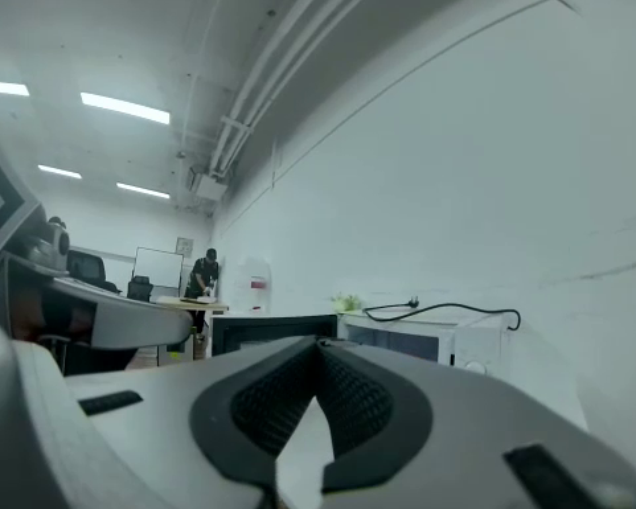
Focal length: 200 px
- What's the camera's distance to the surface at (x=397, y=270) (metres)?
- Depth: 0.813 metres.
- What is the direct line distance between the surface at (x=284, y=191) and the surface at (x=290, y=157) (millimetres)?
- I'd say 348 millimetres.
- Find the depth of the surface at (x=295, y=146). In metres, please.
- The surface at (x=295, y=146) sits about 1.760 metres away.
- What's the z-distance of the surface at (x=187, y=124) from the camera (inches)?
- About 101.9 inches from the camera.
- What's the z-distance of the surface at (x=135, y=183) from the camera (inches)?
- Roughly 157.6 inches from the viewpoint.
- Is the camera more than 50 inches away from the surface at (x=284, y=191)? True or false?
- true
